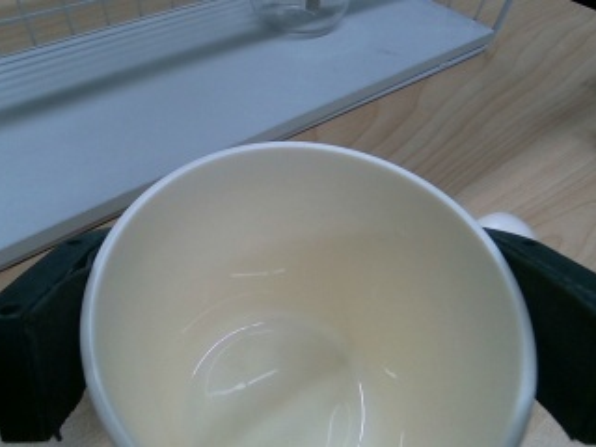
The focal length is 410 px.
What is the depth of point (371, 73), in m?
0.258
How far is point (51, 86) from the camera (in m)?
0.238
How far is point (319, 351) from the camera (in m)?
0.122
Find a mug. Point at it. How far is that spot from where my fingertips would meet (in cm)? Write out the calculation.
Where the fingertips would meet: pixel (286, 250), depth ≈ 11.4 cm
Mug: pixel (304, 308), depth ≈ 12.3 cm
Ahead = object depth − fingertip depth = 12.3 − 11.4 = 0.9 cm
Right of the fingertips ≈ 0.7 cm
Down from the fingertips ≈ 1.8 cm
Straight-line distance = √(ahead² + right² + down²) = √(0.9² + 0.7² + 1.8²) = 2.1 cm
